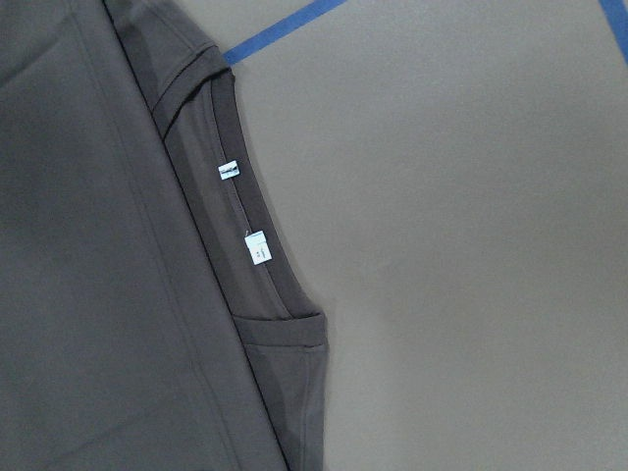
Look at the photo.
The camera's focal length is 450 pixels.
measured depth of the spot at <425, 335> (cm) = 26.7
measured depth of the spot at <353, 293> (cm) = 27.8
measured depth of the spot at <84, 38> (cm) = 32.4
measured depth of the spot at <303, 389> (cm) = 28.8
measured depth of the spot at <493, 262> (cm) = 25.5
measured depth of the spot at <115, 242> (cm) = 32.4
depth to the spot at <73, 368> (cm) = 33.9
